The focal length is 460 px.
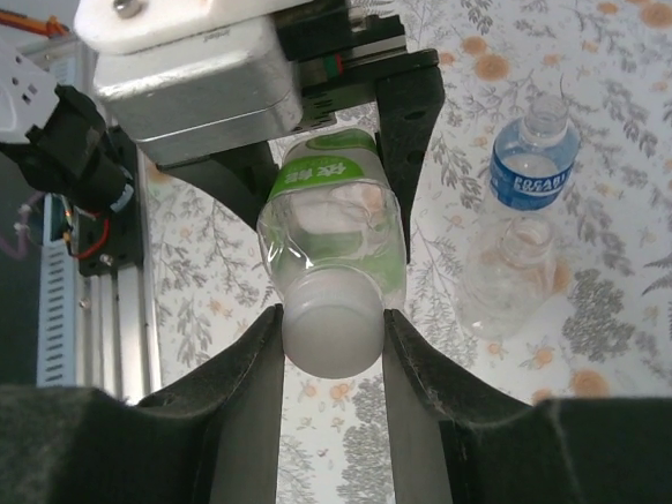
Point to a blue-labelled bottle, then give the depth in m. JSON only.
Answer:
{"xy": [530, 168], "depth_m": 0.334}

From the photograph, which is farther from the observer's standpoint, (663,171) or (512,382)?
(663,171)

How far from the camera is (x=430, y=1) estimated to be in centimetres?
59.3

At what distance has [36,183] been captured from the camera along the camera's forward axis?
43.5 centimetres

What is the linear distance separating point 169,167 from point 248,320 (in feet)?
1.004

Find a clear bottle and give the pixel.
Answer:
(508, 280)

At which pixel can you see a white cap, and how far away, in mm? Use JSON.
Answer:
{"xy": [334, 321], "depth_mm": 139}

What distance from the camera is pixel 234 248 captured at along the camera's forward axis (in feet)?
1.588

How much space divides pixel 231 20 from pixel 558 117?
0.287 metres

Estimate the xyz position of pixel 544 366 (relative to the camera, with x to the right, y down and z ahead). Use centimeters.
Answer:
(18.1, 9.9, 38.9)

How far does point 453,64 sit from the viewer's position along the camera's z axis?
0.544 meters

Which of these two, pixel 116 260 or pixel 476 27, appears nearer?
pixel 116 260

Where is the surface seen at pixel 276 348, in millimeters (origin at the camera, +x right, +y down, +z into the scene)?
(-16, 26, 123)

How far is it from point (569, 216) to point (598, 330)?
0.376 feet

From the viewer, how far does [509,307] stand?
0.353 metres

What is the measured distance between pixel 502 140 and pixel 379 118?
0.746 ft

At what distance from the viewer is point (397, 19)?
152 mm

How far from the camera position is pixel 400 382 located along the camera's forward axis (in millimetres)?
104

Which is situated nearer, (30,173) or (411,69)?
(411,69)

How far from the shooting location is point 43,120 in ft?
1.289
